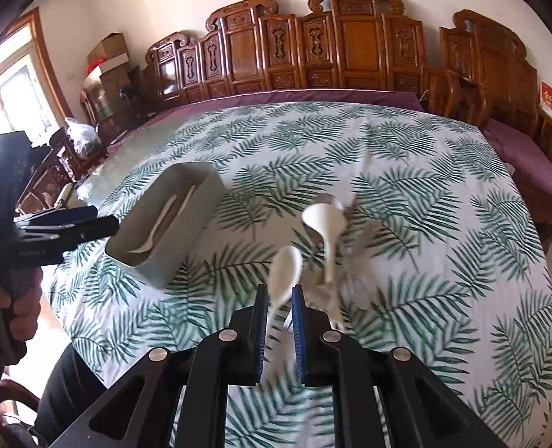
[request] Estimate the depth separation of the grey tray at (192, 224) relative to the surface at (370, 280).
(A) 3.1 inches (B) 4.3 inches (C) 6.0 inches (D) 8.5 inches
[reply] A
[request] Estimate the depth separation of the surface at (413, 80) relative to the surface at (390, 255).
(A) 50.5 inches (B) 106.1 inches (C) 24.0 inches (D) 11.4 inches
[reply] C
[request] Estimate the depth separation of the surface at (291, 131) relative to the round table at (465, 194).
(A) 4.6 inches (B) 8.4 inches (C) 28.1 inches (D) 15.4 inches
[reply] B
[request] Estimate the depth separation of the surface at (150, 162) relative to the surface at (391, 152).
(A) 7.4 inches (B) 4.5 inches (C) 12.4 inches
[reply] A
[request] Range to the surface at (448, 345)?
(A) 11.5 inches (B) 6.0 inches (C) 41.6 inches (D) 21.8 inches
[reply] B
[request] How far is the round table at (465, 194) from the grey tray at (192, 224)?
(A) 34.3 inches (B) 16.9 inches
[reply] B
